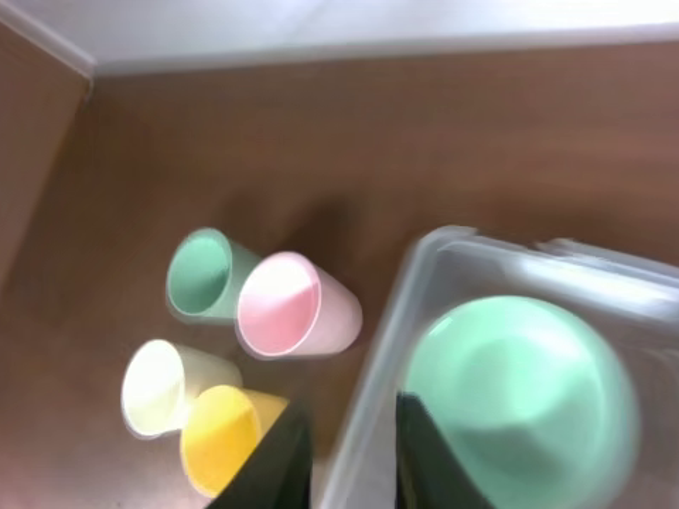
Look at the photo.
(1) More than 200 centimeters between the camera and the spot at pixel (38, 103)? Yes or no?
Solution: No.
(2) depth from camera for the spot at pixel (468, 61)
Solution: 41.5 centimeters.
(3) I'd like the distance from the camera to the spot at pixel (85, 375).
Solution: 57.5 centimeters.
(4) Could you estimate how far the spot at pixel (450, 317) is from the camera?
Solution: 28.1 centimeters.
